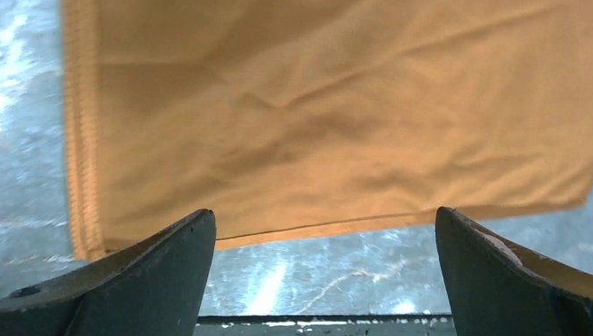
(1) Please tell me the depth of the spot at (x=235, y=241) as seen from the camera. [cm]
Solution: 25.4 cm
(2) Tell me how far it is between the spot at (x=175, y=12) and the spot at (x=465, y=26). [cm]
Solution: 17.6 cm
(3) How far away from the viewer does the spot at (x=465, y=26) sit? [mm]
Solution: 238 mm
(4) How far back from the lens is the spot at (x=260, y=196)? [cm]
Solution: 24.3 cm
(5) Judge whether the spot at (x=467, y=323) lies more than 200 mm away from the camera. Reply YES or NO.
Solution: NO
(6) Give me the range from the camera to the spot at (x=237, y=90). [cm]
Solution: 20.5 cm
